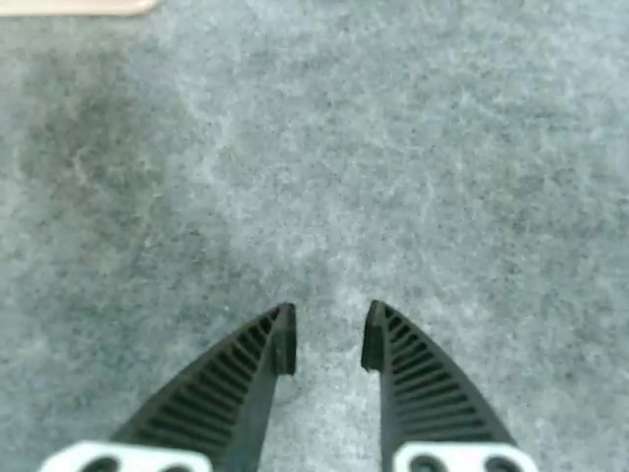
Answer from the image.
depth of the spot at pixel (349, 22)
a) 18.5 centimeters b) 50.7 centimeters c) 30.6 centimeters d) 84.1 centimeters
a)
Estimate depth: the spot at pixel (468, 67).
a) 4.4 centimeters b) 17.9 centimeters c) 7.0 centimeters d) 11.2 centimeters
b)
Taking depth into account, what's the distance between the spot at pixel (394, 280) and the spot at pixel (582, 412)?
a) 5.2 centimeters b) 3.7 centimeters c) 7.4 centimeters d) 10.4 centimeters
c)
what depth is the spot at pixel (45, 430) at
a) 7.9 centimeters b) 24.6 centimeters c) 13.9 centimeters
c)
